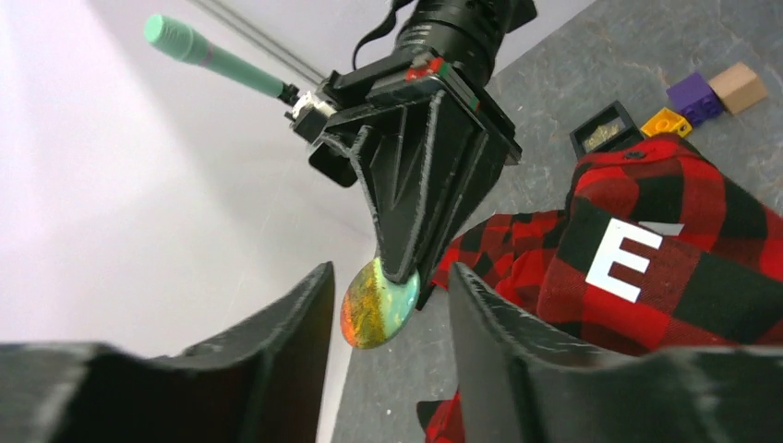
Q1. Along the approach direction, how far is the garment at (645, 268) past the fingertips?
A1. 1 inch

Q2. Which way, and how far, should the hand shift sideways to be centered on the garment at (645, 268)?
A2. 5 inches to the right

